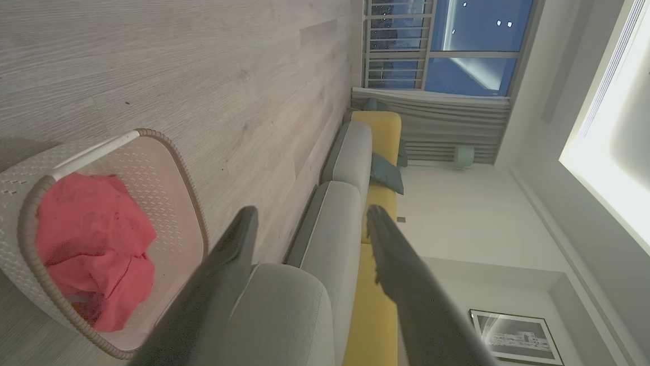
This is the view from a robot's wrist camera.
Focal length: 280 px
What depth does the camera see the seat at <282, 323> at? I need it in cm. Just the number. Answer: 70
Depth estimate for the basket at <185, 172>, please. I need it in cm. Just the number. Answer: 45
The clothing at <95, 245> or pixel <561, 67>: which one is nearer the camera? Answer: clothing at <95, 245>
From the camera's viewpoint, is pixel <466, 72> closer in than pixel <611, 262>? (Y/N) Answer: N
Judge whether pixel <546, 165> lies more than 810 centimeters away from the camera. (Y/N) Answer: N
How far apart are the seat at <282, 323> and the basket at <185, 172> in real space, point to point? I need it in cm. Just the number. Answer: 46
